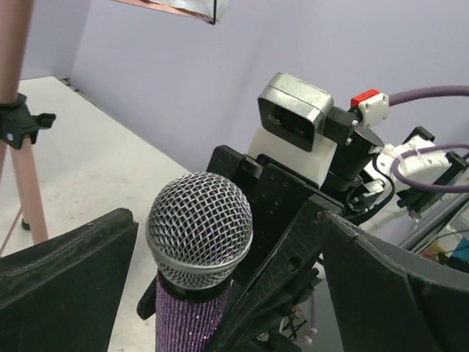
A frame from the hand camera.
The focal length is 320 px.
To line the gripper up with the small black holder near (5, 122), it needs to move 18 centimeters to the left.
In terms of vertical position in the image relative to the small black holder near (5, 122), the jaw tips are further down.
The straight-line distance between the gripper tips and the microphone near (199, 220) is 2 centimeters.
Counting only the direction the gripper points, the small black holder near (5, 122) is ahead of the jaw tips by 11 centimeters.
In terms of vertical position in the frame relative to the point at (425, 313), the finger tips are further up.
